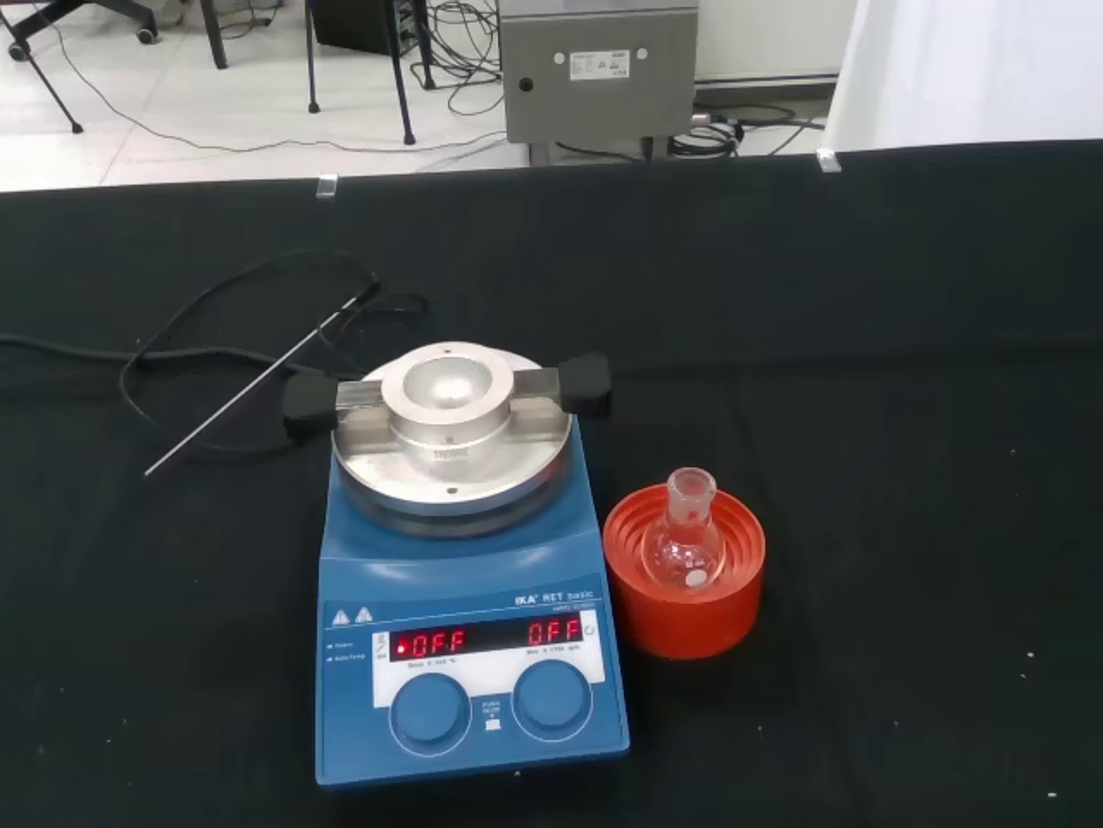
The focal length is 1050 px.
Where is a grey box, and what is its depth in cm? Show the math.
Pixel: (600, 66)
Edges: (504, 71), (695, 71)
Size in the image = 695 - 504 = 191 px
Actual size: about 41.8 cm
Distance = focal length * actual size / size in the image = 1050 * 41.8 / 191 = 229.8 cm
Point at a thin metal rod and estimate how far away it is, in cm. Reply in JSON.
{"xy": [205, 425], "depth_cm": 76.7}
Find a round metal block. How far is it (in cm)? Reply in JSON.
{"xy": [452, 426], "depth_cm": 58.5}
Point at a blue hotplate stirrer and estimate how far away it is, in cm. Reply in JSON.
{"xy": [467, 621], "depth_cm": 56.2}
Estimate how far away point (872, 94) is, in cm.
203.9
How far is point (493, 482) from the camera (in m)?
0.585
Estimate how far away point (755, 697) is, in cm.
58.3
